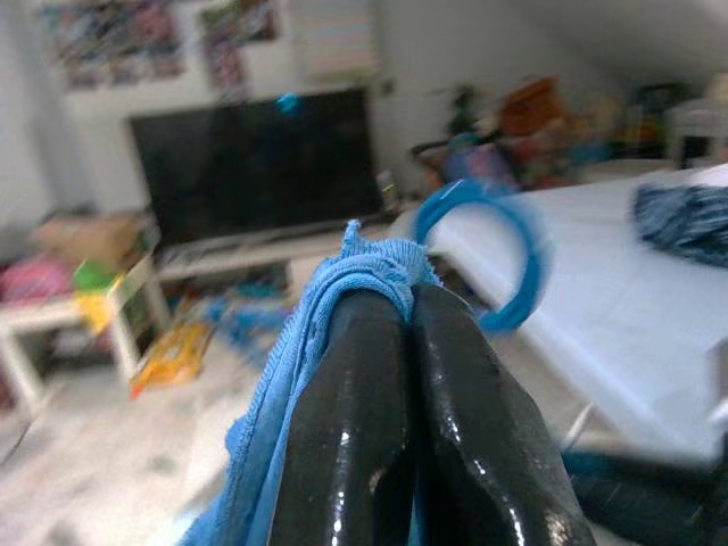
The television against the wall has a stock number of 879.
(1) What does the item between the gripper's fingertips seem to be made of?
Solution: It seems to be made of soft fabric.
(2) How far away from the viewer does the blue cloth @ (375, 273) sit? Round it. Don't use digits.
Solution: nine centimetres
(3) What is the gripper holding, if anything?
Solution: It is holding a light blue cloth.
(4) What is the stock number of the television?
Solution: 879
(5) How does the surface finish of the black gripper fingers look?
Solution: Smooth and glossy
